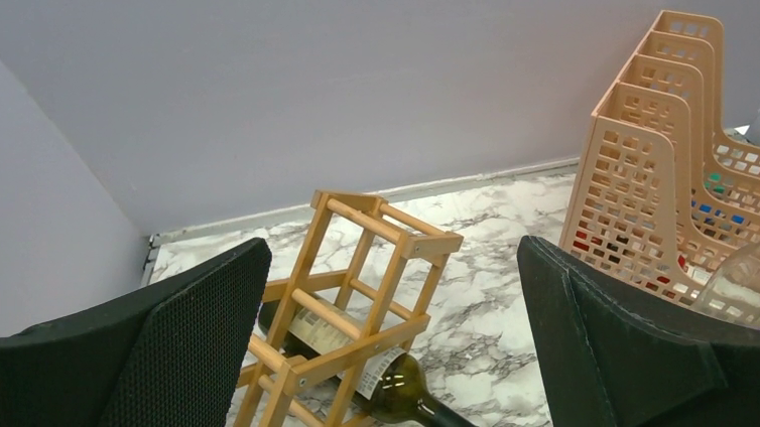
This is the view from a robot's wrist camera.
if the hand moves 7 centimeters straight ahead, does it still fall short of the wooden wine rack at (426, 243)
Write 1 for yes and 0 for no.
1
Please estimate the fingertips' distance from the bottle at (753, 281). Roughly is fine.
~16 inches
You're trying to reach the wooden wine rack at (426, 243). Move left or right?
Right
